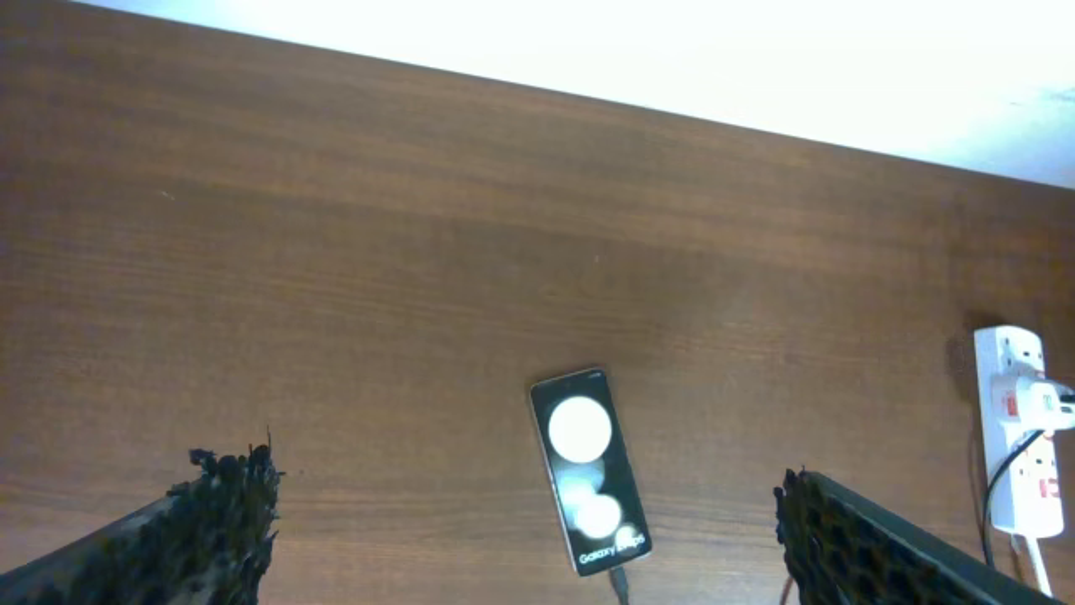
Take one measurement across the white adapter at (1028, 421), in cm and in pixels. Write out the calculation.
True size ≈ 20.7 cm
Endpoints: (1020, 328), (1038, 537)
Apparent size = √((1038 − 1020)² + (537 − 328)²) = 210 px
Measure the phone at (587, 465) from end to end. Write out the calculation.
True size ≈ 16.4 cm
Endpoints: (563, 377), (615, 565)
Apparent size = √((615 − 563)² + (565 − 377)²) = 195 px
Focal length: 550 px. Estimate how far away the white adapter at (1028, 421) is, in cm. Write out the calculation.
Depth = focal length × true size / apparent size = 550 × 20.7 / 210 = 54.2 cm
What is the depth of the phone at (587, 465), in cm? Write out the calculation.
Depth = focal length × true size / apparent size = 550 × 16.4 / 195 = 46.3 cm
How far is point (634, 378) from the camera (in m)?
0.501
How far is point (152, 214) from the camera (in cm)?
44.7
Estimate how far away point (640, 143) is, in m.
0.554
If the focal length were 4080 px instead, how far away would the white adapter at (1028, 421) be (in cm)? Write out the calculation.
Depth = focal length × true size / apparent size = 4080 × 20.7 / 210 = 402.2 cm
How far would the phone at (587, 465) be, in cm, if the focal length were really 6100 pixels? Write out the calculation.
Depth = focal length × true size / apparent size = 6100 × 16.4 / 195 = 513.0 cm
